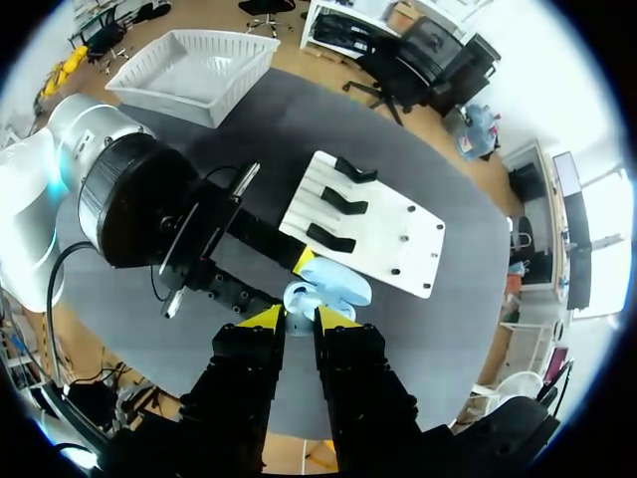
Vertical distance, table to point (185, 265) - 7 inches
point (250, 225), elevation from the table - 7 inches
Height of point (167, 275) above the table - 7 inches
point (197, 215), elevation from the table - 7 inches
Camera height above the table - 12 inches
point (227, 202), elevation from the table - 7 inches
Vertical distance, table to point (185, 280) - 7 inches
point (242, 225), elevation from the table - 7 inches
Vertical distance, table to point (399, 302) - 0 inches
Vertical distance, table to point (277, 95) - 0 inches
